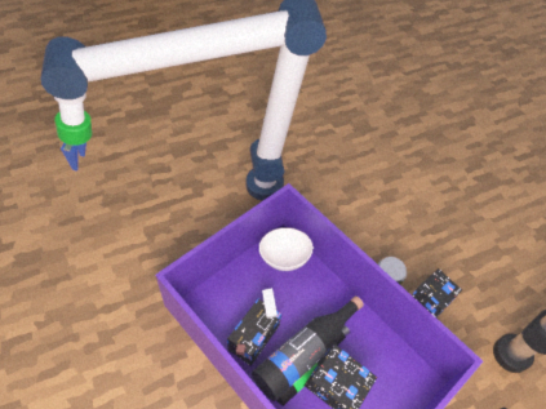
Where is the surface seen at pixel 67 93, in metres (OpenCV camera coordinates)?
(-0.413, -0.223, 0.985)

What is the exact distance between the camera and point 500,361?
1153 millimetres

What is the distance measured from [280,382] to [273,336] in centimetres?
19.5

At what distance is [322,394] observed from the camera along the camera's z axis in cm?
96.2

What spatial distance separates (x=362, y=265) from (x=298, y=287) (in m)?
0.192

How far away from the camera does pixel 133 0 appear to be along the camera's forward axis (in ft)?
6.250

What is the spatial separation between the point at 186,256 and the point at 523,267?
928 mm

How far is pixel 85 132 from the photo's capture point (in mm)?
1110

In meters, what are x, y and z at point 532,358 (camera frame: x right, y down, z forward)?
(0.627, 0.371, 1.143)

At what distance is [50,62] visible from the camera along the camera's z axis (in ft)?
3.087

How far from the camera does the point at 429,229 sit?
1.381 metres

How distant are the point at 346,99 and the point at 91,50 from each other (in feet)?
3.072

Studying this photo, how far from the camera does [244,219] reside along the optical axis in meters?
1.160

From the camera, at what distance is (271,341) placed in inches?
45.66
